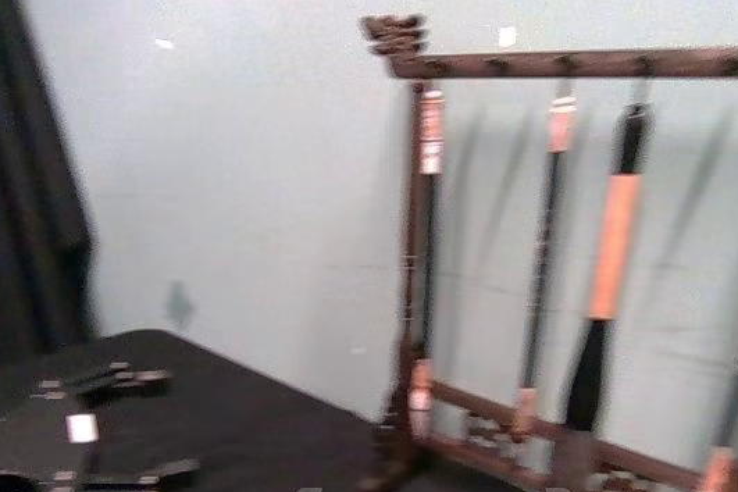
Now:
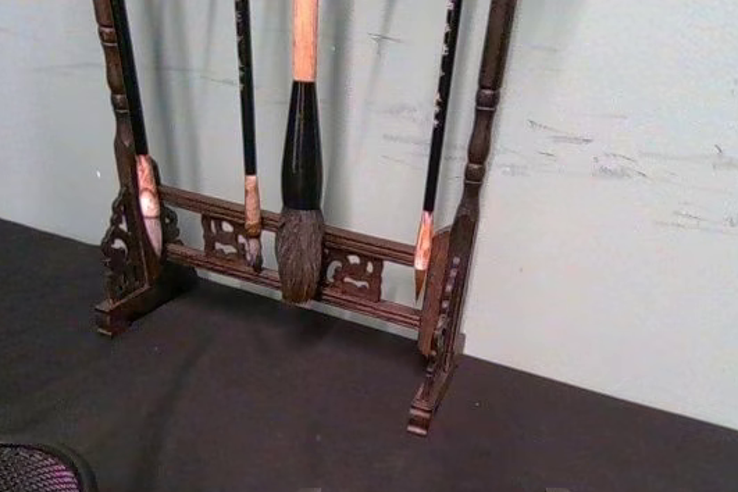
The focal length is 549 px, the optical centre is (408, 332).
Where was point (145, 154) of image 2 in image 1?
[424, 359]
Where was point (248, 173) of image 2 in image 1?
[525, 385]
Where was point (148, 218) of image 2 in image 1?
[417, 411]
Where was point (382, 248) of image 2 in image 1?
[657, 469]
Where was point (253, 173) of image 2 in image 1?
[531, 386]
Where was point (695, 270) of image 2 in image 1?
out of view
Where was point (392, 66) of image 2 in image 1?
[671, 290]
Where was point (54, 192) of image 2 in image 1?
[316, 361]
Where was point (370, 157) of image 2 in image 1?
[636, 368]
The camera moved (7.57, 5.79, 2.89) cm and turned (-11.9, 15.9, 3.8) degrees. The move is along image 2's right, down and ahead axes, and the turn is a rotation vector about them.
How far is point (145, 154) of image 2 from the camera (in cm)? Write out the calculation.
Same point in image 1: (424, 359)
Lens distortion: small
With the camera's turn undone = (424, 359) rotated by (11.9, -15.9, -3.8) degrees = (266, 247)
Disparity in x = 266 - 145 = 121 px
Pixels from centre = 266 - 408 = -142 px
Depth = (focal length * move right - pixels from centre * move ahead) / disparity = (549 * 7.57 - (-142) * 2.89) / 121 = (4155.93 - (-410.38)) / 121 = 4566.31 / 121 = 37.7 cm
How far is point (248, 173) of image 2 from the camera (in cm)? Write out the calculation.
Same point in image 1: (525, 385)
Lens distortion: small
With the camera's turn undone = (525, 385) rotated by (11.9, -15.9, -3.8) degrees = (370, 267)
Disparity in x = 370 - 248 = 122 px
Pixels from centre = 370 - 408 = -38 px
Depth = (focal length * move right - pixels from centre * move ahead) / disparity = (549 * 7.57 - (-38) * 2.89) / 122 = (4155.93 - (-109.82)) / 122 = 4265.75 / 122 = 35.0 cm
